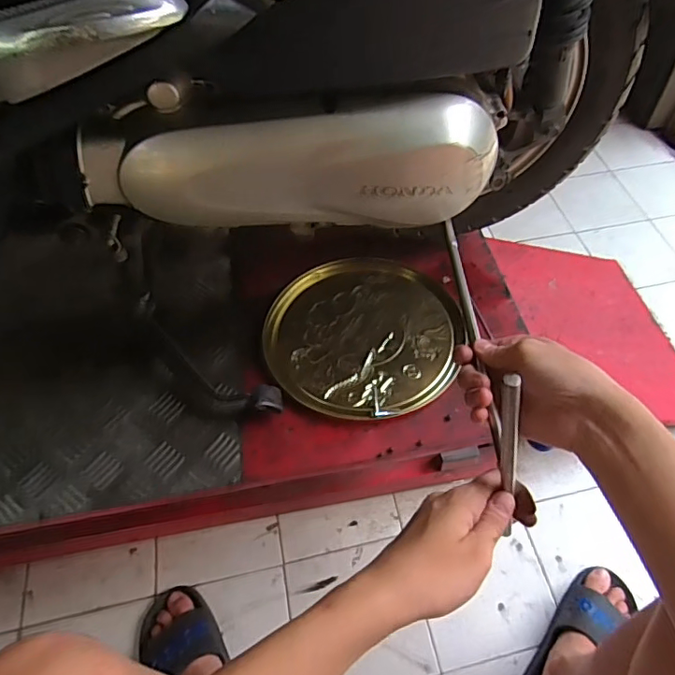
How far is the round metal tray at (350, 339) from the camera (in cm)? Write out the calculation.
Edge pixels: (260, 339), (463, 339)
True span: about 27.2 cm
Span in pixels = 463 - 260 = 203 px
Focal length: about 530 px
Distance from the camera = focal length * true span / span in pixels = 530 * 27.2 / 203 = 71.0 cm
